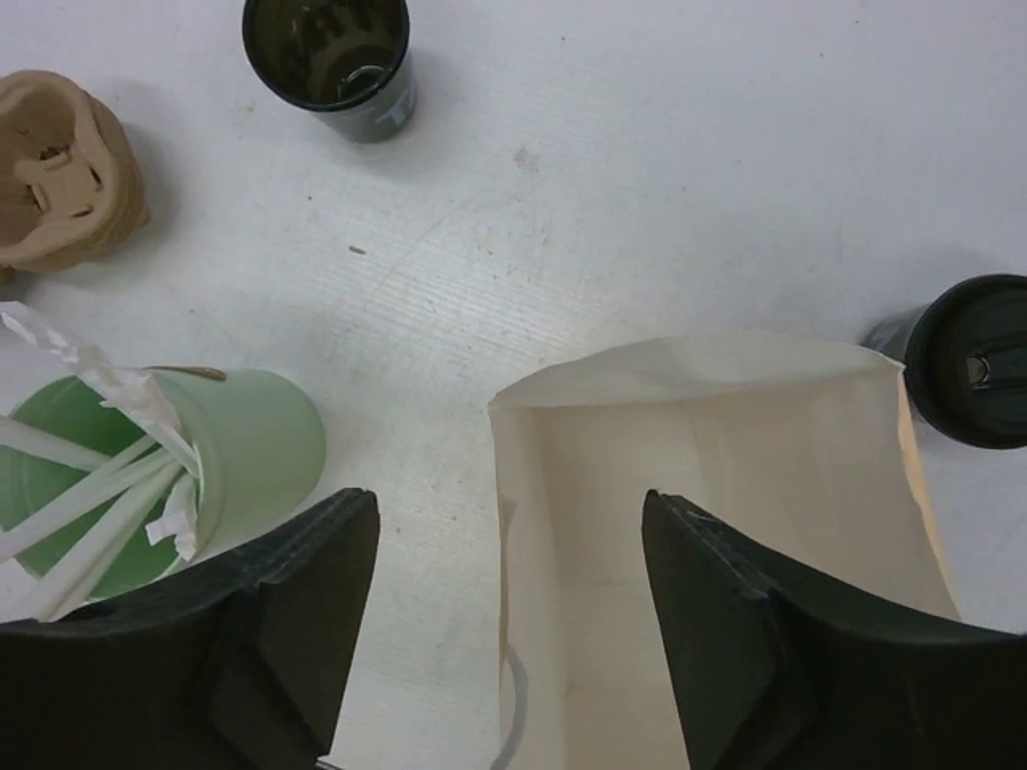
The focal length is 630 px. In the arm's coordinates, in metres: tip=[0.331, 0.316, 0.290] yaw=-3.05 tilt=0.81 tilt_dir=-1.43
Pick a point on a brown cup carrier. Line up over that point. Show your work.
Brown cup carrier: pixel (73, 196)
Spot straight below the gripper: (524, 387)
Error right in the image ≈ -0.298 m
Error up in the image ≈ 0.124 m
Image right, in the arm's axes = (cos(yaw), sin(yaw)) = (cos(-3.05), sin(-3.05)) = (-0.996, -0.091)
Image up, in the arm's axes = (-sin(yaw), cos(yaw)) = (0.091, -0.996)
Move = error right * image right + error up * image up = -0.298 * (-0.996, -0.091) + 0.124 * (0.091, -0.996) = (0.308, -0.096) m
New position = tip + move = (0.331, 0.316) + (0.308, -0.096) = (0.639, 0.220) m
Distance to move = sqrt(0.308^2 + (-0.096)^2) = 0.323 m
Lined up before the move (within 0.02 m)? 0.323 >= 0.02, so no
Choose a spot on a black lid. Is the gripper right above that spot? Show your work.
Black lid: pixel (968, 345)
Spot straight below the gripper: (524, 387)
Error right in the image ≈ 0.223 m
Error up in the image ≈ 0.031 m
Image right, in the arm's axes = (cos(yaw), sin(yaw)) = (cos(-3.05), sin(-3.05)) = (-0.996, -0.091)
Image up, in the arm's axes = (-sin(yaw), cos(yaw)) = (0.091, -0.996)
Move = error right * image right + error up * image up = 0.223 * (-0.996, -0.091) + 0.031 * (0.091, -0.996) = (-0.219, -0.051) m
New position = tip + move = (0.331, 0.316) + (-0.219, -0.051) = (0.112, 0.265) m
Distance to move = sqrt((-0.219)^2 + (-0.051)^2) = 0.225 m
Lined up (within 0.02 m)? 0.225 >= 0.02, so no
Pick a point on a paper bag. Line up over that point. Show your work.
Paper bag: pixel (594, 441)
Spot straight below the gripper: (524, 387)
Error right in the image ≈ 0.046 m
Error up in the image ≈ -0.034 m
Image right, in the arm's axes = (cos(yaw), sin(yaw)) = (cos(-3.05), sin(-3.05)) = (-0.996, -0.091)
Image up, in the arm's axes = (-sin(yaw), cos(yaw)) = (0.091, -0.996)
Move = error right * image right + error up * image up = 0.046 * (-0.996, -0.091) + (-0.034) * (0.091, -0.996) = (-0.049, 0.030) m
New position = tip + move = (0.331, 0.316) + (-0.049, 0.030) = (0.282, 0.346) m
Distance to move = sqrt((-0.049)^2 + 0.030^2) = 0.057 m
Lined up before the move (within 0.02 m)? 0.057 >= 0.02, so no
